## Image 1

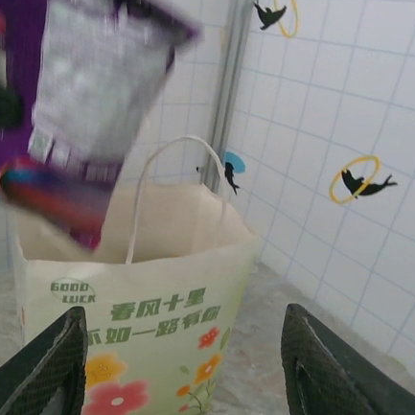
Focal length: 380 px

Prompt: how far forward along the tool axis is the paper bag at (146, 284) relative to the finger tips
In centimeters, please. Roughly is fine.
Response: Approximately 16 cm

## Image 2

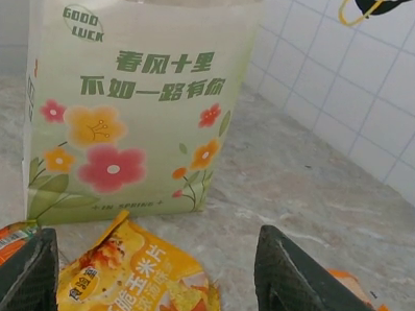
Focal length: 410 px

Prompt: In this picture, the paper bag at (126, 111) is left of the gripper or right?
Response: Left

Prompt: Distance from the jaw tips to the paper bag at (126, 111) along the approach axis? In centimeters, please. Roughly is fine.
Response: Approximately 24 cm

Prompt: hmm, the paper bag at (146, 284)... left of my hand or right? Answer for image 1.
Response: Left

